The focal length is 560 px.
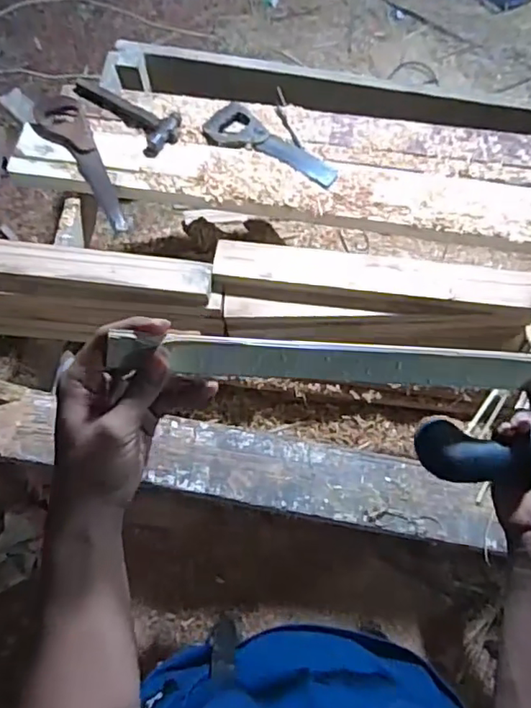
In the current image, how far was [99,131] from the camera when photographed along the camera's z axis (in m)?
1.30

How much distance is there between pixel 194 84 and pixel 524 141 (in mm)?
830

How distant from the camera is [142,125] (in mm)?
1297

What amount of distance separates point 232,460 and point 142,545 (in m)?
0.62

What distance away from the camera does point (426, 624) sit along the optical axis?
1.40 m

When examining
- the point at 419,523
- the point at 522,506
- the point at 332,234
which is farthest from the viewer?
the point at 332,234

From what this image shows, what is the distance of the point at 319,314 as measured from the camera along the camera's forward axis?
3.355 ft

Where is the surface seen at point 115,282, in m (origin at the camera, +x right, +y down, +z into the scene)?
(-0.262, -0.124, 0.996)

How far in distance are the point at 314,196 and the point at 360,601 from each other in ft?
3.34

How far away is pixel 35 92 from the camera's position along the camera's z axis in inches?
82.15

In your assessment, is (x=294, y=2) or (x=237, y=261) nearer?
(x=237, y=261)

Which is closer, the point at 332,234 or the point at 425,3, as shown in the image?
the point at 332,234

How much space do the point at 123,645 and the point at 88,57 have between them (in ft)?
8.06

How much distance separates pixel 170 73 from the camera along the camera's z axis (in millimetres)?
1501

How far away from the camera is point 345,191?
4.044 feet

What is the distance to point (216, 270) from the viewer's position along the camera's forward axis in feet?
3.25

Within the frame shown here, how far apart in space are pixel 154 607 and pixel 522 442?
1.26m

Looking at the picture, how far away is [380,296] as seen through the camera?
99.2 centimetres

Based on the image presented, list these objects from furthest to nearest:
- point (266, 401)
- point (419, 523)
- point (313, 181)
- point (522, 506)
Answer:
point (266, 401)
point (313, 181)
point (419, 523)
point (522, 506)

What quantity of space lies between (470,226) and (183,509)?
0.98m

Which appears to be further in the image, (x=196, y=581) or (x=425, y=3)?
(x=425, y=3)

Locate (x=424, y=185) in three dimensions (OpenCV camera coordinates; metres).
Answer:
(0.344, -0.364, 1.232)

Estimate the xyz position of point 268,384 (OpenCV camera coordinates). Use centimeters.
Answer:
(0.7, 7.4, 135.1)
